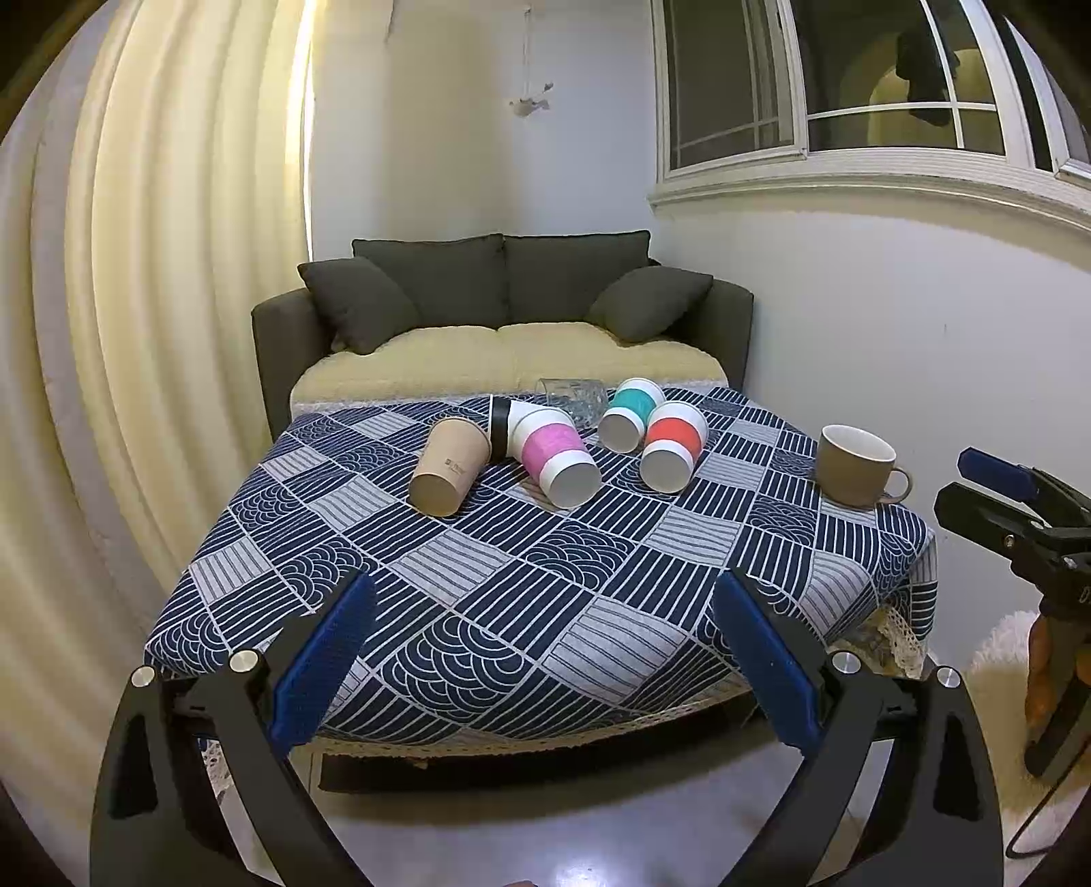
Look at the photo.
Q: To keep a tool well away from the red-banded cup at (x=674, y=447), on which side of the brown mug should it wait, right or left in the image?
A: right
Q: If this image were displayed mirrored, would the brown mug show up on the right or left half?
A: left
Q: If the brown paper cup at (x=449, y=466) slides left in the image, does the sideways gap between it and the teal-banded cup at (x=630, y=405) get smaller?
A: no
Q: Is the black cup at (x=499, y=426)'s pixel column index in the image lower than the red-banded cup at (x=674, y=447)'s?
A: yes
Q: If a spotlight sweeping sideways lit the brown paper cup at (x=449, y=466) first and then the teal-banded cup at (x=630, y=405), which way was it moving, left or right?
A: right
